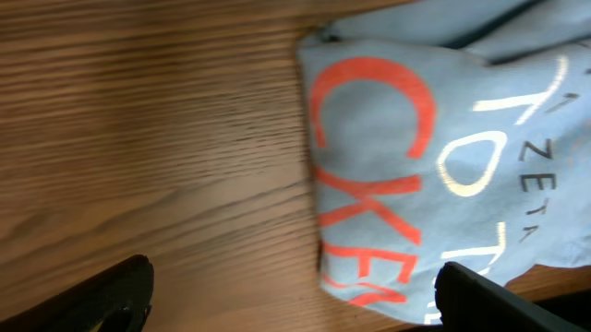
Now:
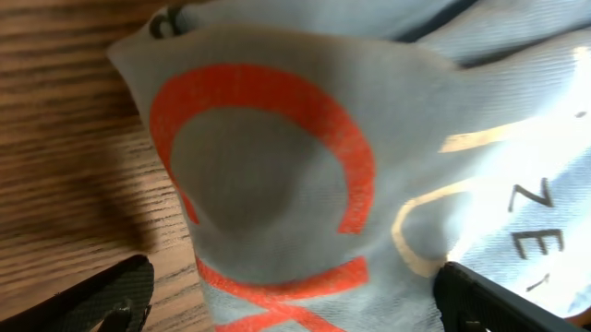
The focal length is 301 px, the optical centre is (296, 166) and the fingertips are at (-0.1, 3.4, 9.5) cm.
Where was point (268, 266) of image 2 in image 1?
[362, 171]
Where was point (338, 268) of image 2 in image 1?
[403, 179]
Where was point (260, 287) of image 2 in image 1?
[356, 184]
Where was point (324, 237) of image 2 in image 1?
[397, 158]
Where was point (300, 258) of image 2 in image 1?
[382, 169]
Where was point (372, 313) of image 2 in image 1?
[421, 210]
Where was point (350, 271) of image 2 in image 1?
[410, 182]
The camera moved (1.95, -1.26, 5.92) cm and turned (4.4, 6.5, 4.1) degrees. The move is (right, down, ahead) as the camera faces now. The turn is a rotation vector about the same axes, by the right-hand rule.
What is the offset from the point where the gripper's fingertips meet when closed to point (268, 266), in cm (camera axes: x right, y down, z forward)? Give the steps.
Match in image 1: (362, 171)
Lens distortion: small
With the camera's turn undone = (362, 171) rotated by (-4.4, -6.5, -4.1) degrees = (328, 190)
Disparity in y = 190 − 266 = -76 px
Pixels from centre = 190 − 166 = 24 px
Depth = (focal length × move down − pixels from centre × move ahead) / disparity = (301 × (-1.26) − 24 × 5.92) / (-76) = (-379.26 − 142.08) / (-76) = -521.34 / (-76) = 6.9 cm
Right of the camera = (x − centre x) × depth / focal length = (268 − 296) × 6.9 / 301 = -0.6 cm
Down from the camera = (y − centre y) × depth / focal length = (266 − 166) × 6.9 / 301 = 2.3 cm
Offset = (right, down, depth) − fingertips = (-0.6, 2.3, 6.9) − (-0.1, 3.4, 9.5) = (-0.5, -1.1, -2.6) cm
Between the fingers? no
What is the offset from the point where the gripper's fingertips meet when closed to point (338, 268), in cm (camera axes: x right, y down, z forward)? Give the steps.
Match in image 1: (403, 179)
Lens distortion: small
With the camera's turn undone = (403, 179) rotated by (-4.4, -6.5, -4.1) degrees = (368, 195)
Disparity in y = 195 − 268 = -73 px
Pixels from centre = 195 − 166 = 29 px
Depth = (focal length × move down − pixels from centre × move ahead) / disparity = (301 × (-1.26) − 29 × 5.92) / (-73) = (-379.26 − 171.68) / (-73) = -550.94 / (-73) = 7.5 cm
Right of the camera = (x − centre x) × depth / focal length = (338 − 296) × 7.5 / 301 = 1.0 cm
Down from the camera = (y − centre y) × depth / focal length = (268 − 166) × 7.5 / 301 = 2.5 cm
Offset = (right, down, depth) − fingertips = (1.0, 2.5, 7.5) − (-0.1, 3.4, 9.5) = (1.1, -0.9, -2.0) cm
Between the fingers? maybe
